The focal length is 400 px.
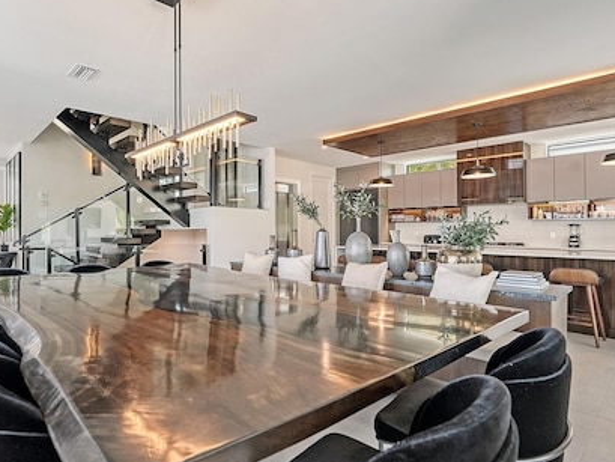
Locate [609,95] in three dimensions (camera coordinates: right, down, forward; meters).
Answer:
(3.05, -1.38, 4.57)

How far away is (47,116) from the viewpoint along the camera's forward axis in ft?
15.8

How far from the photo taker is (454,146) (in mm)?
7668

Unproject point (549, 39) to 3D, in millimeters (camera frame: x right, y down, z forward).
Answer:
(1870, -1501, 3452)

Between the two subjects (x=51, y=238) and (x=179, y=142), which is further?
(x=51, y=238)

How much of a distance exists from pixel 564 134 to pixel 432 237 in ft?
8.71

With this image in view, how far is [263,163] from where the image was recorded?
704cm

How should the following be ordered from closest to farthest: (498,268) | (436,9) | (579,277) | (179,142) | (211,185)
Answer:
(436,9) < (179,142) < (579,277) < (498,268) < (211,185)

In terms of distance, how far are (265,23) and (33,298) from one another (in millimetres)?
2384

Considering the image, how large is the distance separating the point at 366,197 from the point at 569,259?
8.67ft

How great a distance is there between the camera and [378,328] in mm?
1487

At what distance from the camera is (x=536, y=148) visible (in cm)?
743

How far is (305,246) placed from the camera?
8.57 m

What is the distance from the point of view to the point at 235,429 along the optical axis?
2.33 feet

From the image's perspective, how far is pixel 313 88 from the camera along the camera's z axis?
13.9ft

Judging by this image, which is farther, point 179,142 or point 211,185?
point 211,185

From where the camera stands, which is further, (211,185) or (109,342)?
(211,185)

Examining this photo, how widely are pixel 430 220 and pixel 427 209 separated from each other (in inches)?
8.9

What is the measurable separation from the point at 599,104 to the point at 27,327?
18.8 ft

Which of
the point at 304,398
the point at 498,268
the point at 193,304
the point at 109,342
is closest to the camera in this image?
the point at 304,398

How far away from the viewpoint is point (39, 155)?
22.1 ft

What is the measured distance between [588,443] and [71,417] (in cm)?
275

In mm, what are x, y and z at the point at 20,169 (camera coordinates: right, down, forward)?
(-5030, -1078, 6398)
